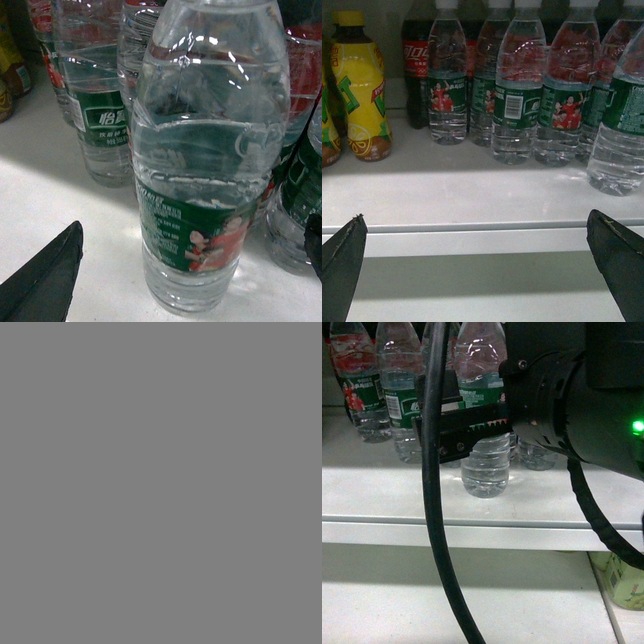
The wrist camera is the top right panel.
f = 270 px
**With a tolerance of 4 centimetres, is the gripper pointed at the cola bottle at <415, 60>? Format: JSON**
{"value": false}

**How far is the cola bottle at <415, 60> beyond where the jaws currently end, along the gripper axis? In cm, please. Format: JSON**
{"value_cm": 40.7}

